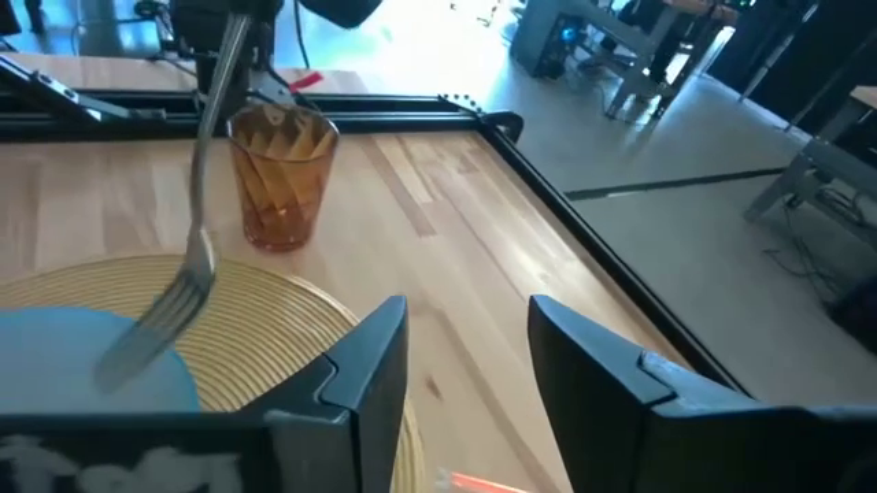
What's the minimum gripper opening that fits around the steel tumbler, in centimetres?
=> can't see any steel tumbler
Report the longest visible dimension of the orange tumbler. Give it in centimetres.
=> ~13.2 centimeters
